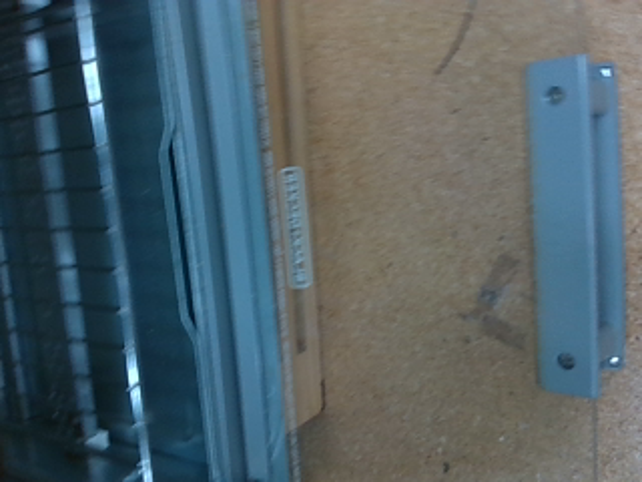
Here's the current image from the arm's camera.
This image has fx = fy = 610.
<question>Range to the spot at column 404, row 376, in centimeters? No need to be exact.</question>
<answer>35 centimeters.</answer>
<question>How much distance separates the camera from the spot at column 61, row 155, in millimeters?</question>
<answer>363 millimeters.</answer>
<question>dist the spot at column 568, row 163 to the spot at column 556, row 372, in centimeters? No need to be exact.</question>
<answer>8 centimeters.</answer>
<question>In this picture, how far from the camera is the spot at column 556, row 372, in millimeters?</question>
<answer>246 millimeters.</answer>
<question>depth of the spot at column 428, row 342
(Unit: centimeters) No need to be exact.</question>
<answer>34 centimeters.</answer>
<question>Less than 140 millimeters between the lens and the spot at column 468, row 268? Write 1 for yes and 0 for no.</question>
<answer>0</answer>
